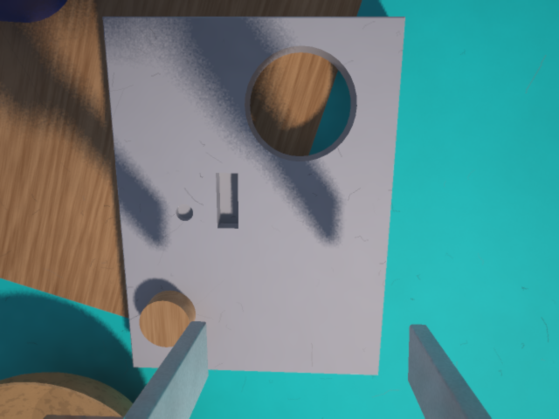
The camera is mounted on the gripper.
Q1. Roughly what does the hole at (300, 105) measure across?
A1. 46 millimetres

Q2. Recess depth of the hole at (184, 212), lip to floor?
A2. 4 millimetres

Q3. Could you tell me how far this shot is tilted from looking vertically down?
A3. 14°

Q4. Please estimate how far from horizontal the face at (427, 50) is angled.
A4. 0°

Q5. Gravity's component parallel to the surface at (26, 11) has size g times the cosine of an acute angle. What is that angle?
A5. 9°

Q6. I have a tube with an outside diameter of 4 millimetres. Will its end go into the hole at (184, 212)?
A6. Yep

